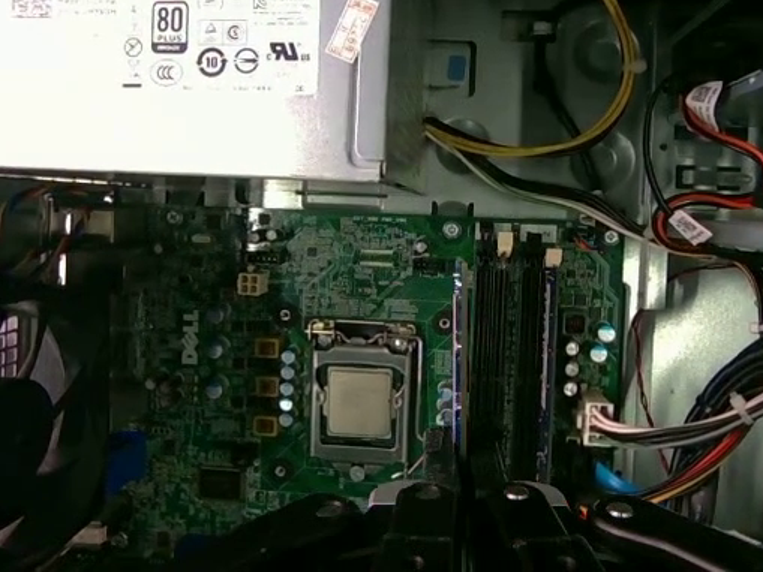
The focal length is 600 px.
Estimate the distance between the camera and the motherboard.
A) 11.0 inches
B) 15.5 inches
Answer:
A)
For my lab report, what is the width of the CPU socket?
A) 3.4 inches
B) 1.8 inches
Answer:
B)
Whats the length of the CPU socket
A) 8.4 inches
B) 2.6 inches
C) 4.7 inches
D) 15.1 inches
Answer:
B)
